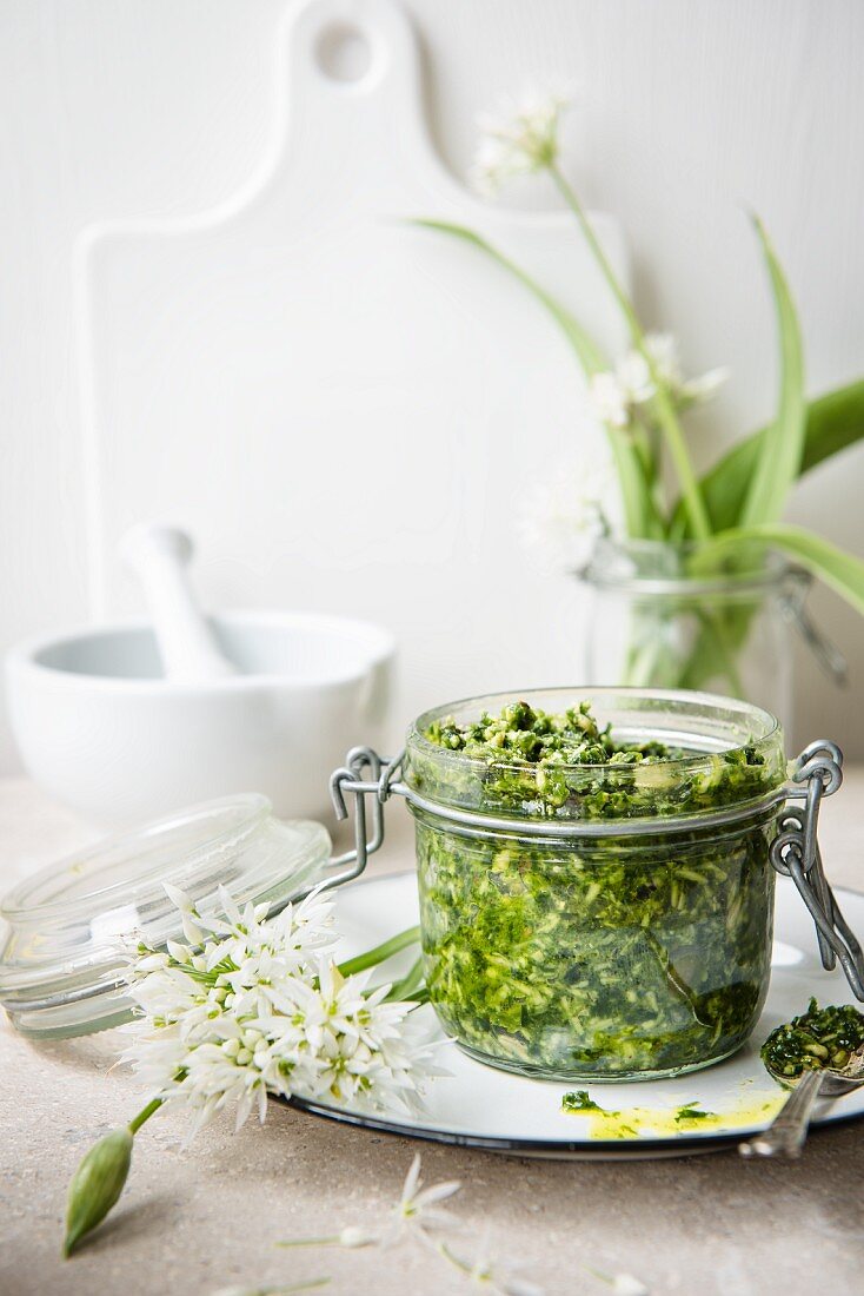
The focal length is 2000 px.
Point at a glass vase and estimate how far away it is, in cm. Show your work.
Position in the image: (693, 623)
Endpoints: (592, 600), (791, 645)
Span in the image = √((791 − 592)² + (645 − 600)²) = 204 px
Actual span ≈ 8.2 cm
Depth = focal length × actual span ÷ span in the image = 2000 × 8.2 ÷ 204 = 80.4 cm
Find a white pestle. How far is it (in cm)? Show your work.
Position in the image: (174, 603)
Endpoints: (143, 522), (204, 681)
Span in the image = √((204 − 143)² + (681 − 522)²) = 170 px
Actual span ≈ 6.5 cm
Depth = focal length × actual span ÷ span in the image = 2000 × 6.5 ÷ 170 = 76.5 cm
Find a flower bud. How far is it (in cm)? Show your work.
Position in the image: (95, 1184)
Endpoints: (64, 1254), (125, 1128)
Span in the image = √((125 − 64)² + (1254 − 1128)²) = 140 px
Actual span ≈ 3.3 cm
Depth = focal length × actual span ÷ span in the image = 2000 × 3.3 ÷ 140 = 47.1 cm
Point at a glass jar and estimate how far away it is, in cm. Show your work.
Position in the image: (598, 888)
Endpoints: (466, 1051), (746, 705)
Span in the image = √((746 − 466)² + (1051 − 705)²) = 445 px
Actual span ≈ 11.4 cm
Depth = focal length × actual span ÷ span in the image = 2000 × 11.4 ÷ 445 = 51.2 cm
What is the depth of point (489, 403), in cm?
85.7
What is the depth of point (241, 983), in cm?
50.4
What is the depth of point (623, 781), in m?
0.506
